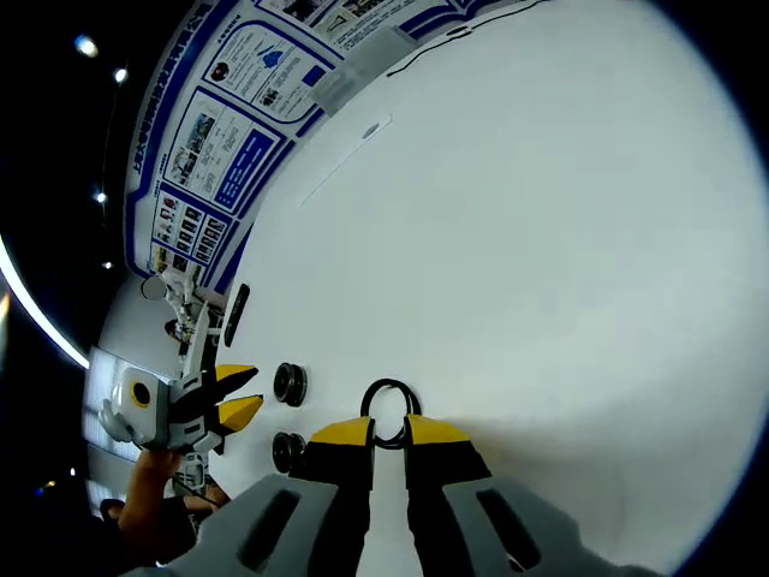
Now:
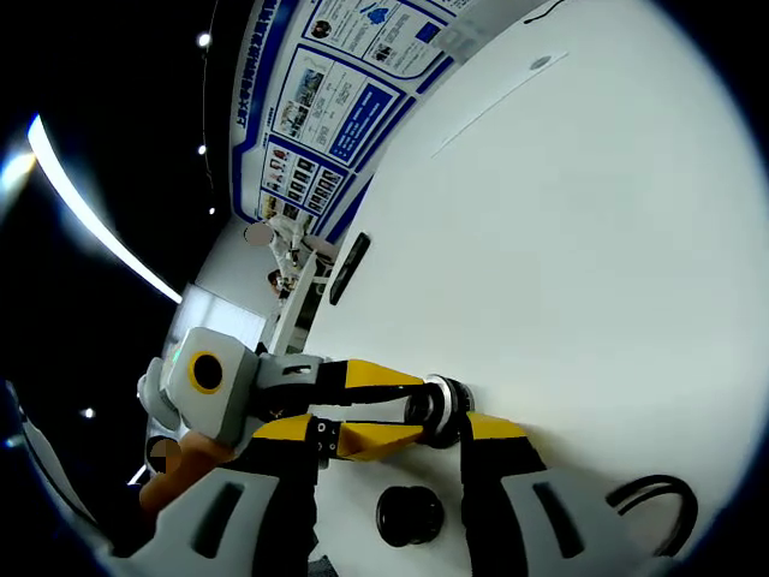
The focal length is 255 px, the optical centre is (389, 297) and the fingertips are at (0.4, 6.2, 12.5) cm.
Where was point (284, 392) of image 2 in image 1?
[187, 400]
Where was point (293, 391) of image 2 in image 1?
[192, 397]
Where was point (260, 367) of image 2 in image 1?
[169, 391]
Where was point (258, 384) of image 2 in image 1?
[171, 400]
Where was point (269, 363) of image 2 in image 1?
[174, 386]
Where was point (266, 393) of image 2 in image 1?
[177, 405]
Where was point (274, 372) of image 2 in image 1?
[178, 390]
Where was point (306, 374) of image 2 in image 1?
[196, 382]
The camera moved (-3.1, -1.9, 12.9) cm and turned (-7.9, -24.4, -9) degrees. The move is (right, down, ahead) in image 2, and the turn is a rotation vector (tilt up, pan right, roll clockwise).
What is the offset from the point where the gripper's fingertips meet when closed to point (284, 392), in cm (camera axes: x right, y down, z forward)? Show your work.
Match in image 1: (187, 400)
Lens distortion: too large to triangulate
Depth: about 15.6 cm
Right of the camera: about -7.3 cm
Down from the camera: about 6.5 cm
From the fingertips = (right, down, depth) - fingertips = (-7.3, 6.5, 15.6) - (0.4, 6.2, 12.5) = (-7.7, 0.3, 3.1) cm
Between the fingers? no
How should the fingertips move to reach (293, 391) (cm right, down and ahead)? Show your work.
Match in image 1: (192, 397)
Lens distortion: too large to triangulate
Depth: about 15.6 cm
Right of the camera: about -6.5 cm
Down from the camera: about 6.4 cm
From the fingertips = (right, down, depth) - fingertips = (-6.5, 6.4, 15.6) - (0.4, 6.2, 12.5) = (-6.9, 0.2, 3.1) cm
Between the fingers? no
